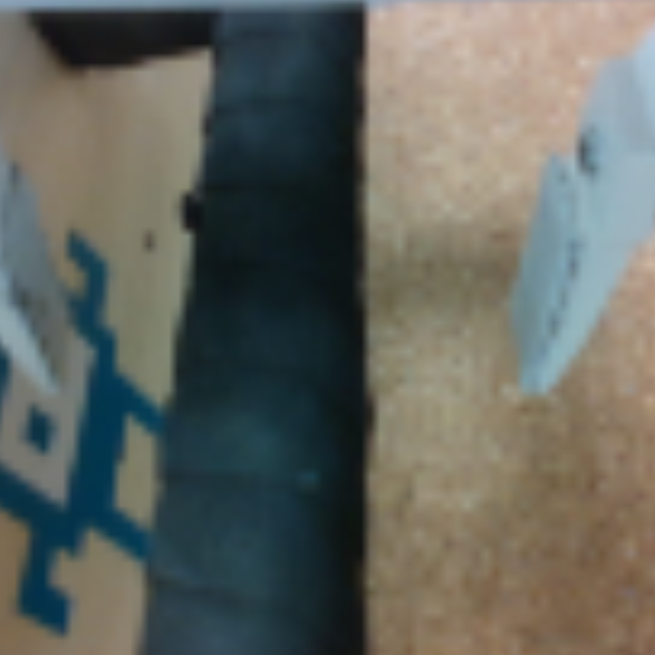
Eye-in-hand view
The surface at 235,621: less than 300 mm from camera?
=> yes
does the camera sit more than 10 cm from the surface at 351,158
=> yes
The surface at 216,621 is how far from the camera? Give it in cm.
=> 12.0 cm
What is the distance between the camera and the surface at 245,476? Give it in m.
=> 0.126 m
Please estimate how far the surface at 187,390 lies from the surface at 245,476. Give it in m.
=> 0.016 m
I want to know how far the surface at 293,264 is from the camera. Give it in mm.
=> 140 mm
